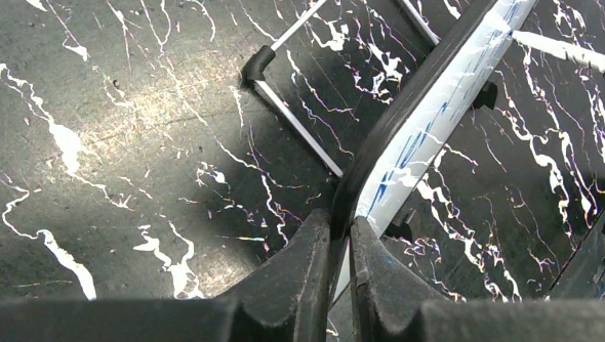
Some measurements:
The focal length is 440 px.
Please tell me the depth of the surface at x=57, y=18 as seen from the camera.
A. 0.967 metres
B. 0.254 metres
C. 0.495 metres
B
depth of the surface at x=280, y=52
A. 0.156 metres
B. 0.110 metres
C. 0.310 metres
D. 0.220 metres
C
Depth check: is the surface at x=318, y=163 in front of the surface at x=5, y=0 from the camera's point of view?
A. Yes
B. No
B
